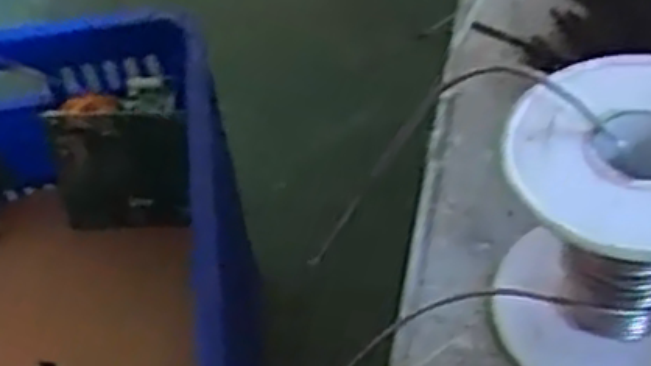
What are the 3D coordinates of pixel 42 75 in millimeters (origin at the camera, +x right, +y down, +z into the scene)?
(-258, -98, 1002)

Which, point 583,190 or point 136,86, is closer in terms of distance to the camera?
point 583,190

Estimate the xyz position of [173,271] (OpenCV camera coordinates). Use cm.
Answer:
(-14.4, 8.4, 103.7)

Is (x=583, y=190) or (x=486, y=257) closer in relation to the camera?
(x=583, y=190)

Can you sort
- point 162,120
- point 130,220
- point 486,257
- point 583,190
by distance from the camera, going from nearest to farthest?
1. point 583,190
2. point 486,257
3. point 162,120
4. point 130,220

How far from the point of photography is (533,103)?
0.258 meters

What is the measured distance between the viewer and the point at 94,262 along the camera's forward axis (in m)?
1.045

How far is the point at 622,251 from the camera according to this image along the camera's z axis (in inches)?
8.99

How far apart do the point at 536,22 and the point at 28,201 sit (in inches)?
30.50

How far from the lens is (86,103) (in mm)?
950

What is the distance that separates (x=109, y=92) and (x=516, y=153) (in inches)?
30.11

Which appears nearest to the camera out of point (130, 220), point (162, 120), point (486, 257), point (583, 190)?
point (583, 190)

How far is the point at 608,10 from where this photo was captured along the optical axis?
353 mm

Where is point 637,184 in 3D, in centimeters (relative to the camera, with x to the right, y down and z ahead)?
(6.8, 0.0, 23.8)

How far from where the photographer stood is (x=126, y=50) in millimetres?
958

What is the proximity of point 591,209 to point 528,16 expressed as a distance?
0.138 m

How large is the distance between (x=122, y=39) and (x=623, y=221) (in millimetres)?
757

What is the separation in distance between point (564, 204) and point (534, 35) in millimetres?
132

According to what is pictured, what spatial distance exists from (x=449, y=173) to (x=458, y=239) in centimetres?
2.5

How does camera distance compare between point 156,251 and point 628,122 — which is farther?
point 156,251

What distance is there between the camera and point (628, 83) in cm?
25.6

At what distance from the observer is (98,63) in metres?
0.966

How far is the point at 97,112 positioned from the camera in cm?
94.2
